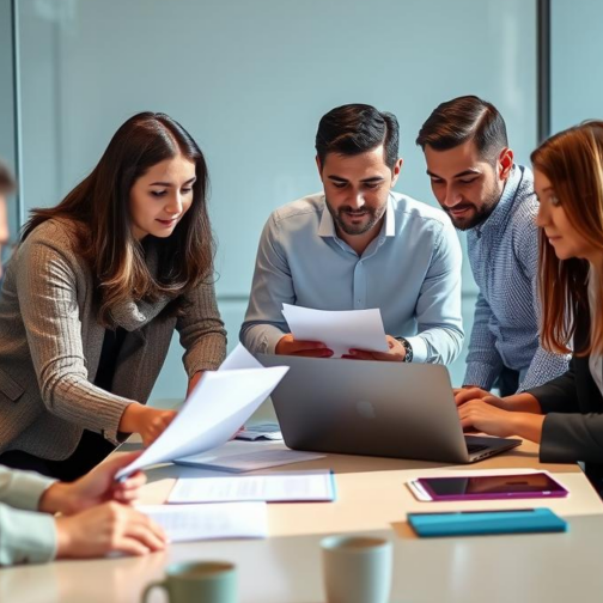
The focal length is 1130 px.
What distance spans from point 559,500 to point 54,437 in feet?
4.20

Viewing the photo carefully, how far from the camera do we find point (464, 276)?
4448 millimetres

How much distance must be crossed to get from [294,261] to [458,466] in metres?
1.17

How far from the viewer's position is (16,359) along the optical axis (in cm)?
258

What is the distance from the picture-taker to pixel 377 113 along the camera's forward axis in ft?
9.50

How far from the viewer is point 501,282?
2.89m

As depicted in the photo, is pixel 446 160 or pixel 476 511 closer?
pixel 476 511

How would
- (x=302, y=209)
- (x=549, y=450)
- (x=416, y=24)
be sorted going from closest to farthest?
1. (x=549, y=450)
2. (x=302, y=209)
3. (x=416, y=24)

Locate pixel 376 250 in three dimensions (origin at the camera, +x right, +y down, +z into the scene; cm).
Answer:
(20, -14, 302)

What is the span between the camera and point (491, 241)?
293 centimetres

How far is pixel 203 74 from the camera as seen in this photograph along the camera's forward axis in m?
4.50

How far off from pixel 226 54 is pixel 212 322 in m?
2.00

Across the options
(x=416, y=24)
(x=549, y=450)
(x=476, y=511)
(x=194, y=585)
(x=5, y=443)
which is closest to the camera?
(x=194, y=585)

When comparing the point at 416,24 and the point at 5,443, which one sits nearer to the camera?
the point at 5,443

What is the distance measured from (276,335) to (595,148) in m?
1.09

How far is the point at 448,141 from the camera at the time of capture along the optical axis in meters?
2.85

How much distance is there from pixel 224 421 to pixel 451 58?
2.81m

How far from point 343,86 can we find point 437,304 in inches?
68.8

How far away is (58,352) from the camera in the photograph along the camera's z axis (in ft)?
7.72

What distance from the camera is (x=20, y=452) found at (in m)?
2.57

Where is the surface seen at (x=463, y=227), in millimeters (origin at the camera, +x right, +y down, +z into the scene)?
(424, -192, 2926)

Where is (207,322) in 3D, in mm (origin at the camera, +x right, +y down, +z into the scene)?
(-230, 51, 2770)

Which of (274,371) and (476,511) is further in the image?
(274,371)
